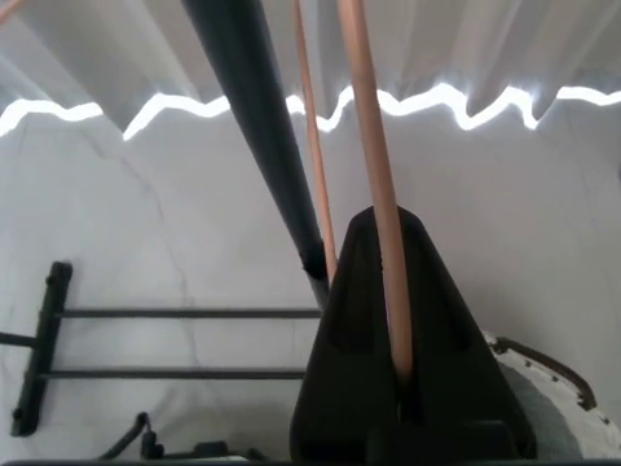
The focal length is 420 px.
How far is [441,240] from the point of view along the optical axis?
1065mm

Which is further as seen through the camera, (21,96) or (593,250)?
(21,96)

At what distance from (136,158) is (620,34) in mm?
1277

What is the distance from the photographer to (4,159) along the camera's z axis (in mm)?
1249

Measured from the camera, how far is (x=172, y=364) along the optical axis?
1.03 meters

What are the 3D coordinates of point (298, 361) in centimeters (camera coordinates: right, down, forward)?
(-2.9, 30.6, 100.0)

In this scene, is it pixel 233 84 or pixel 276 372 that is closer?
pixel 233 84

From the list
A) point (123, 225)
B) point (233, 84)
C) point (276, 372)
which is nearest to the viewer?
point (233, 84)

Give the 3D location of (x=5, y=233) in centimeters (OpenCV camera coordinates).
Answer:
(-81.3, 0.2, 118.2)

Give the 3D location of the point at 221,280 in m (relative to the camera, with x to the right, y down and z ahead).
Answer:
(-0.224, 0.120, 1.088)

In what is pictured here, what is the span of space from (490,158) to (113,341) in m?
1.09

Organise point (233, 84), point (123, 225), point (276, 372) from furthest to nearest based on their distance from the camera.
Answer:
point (123, 225) → point (276, 372) → point (233, 84)

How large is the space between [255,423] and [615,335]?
894 mm

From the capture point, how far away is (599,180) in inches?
42.42

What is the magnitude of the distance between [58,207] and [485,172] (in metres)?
1.17

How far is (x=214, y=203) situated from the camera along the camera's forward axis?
1.16 metres

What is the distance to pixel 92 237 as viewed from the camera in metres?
1.16

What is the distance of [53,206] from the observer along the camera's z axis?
3.921ft

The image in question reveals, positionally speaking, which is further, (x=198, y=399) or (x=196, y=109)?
(x=196, y=109)

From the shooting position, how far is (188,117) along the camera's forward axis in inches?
48.62

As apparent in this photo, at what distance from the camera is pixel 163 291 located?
3.591 feet

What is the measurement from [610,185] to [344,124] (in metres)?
0.75

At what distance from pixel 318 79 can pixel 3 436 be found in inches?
44.30
